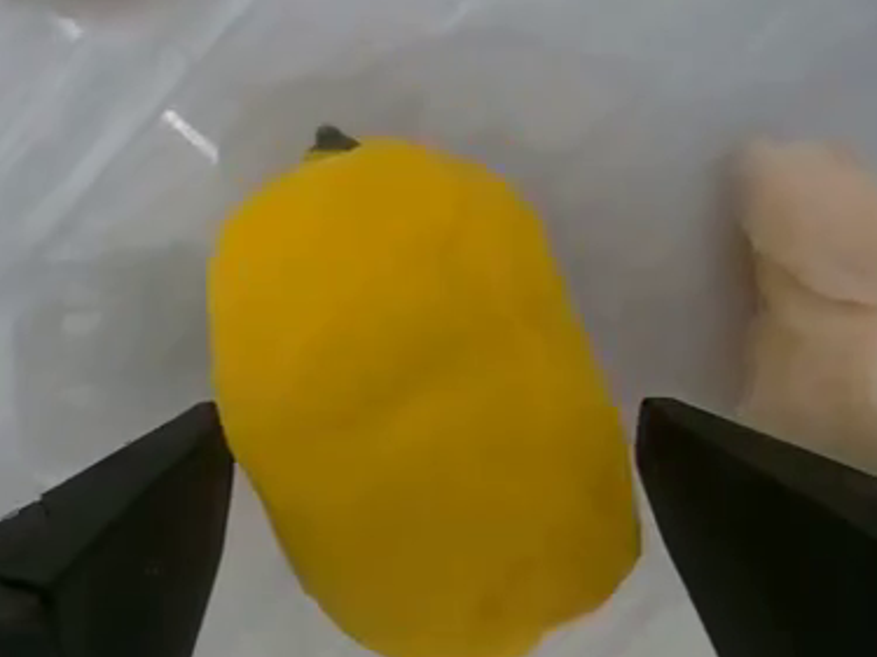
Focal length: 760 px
What's the fingertip-to-target distance if the target is the yellow lemon? Reply in plain English. -> Close to 0.9 inches.
